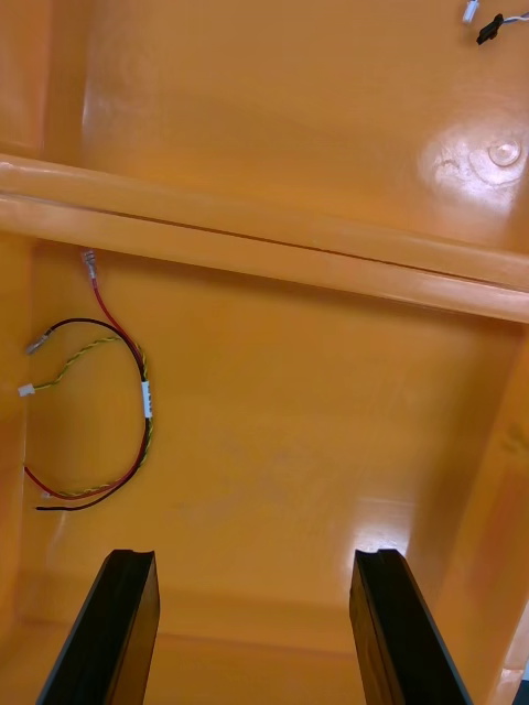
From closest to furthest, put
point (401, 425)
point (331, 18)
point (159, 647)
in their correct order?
point (331, 18), point (401, 425), point (159, 647)

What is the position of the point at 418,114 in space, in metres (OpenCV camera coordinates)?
(0.091, -0.132, 0.239)

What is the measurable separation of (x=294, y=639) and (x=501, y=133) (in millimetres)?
364

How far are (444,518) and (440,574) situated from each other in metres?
0.047

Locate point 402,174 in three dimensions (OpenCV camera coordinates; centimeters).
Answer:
(8.4, -10.1, 24.7)

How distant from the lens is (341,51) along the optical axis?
0.754 ft

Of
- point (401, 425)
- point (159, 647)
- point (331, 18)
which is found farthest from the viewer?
point (159, 647)

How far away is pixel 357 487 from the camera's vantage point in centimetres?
29.4

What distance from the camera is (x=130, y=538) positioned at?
294mm

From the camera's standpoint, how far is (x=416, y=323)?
26.8cm

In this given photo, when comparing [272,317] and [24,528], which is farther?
[24,528]

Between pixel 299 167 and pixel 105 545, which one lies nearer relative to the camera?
pixel 299 167

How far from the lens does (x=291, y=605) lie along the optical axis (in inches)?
12.35

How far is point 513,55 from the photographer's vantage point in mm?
234

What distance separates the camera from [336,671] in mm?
316

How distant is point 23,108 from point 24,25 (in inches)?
1.43

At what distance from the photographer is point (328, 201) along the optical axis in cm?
24.8

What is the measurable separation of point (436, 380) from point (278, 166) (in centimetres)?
16.4

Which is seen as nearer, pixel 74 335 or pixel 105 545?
pixel 74 335

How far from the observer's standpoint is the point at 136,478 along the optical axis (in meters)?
0.284

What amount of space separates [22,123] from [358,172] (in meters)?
0.176

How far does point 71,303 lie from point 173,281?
62 millimetres

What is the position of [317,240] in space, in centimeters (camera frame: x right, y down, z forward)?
(2.7, -4.9, 19.0)
